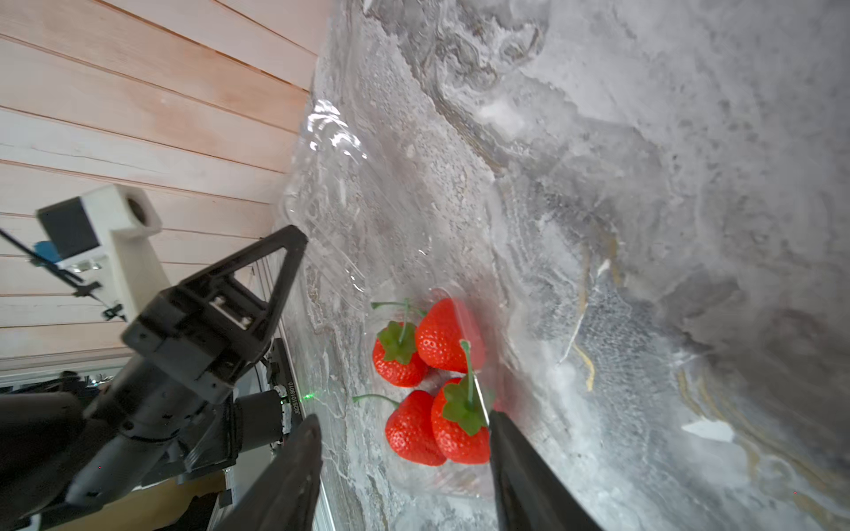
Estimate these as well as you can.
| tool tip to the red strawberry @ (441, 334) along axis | 7.1 cm |
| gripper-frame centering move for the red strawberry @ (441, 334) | right by 1.8 cm / down by 2.2 cm |
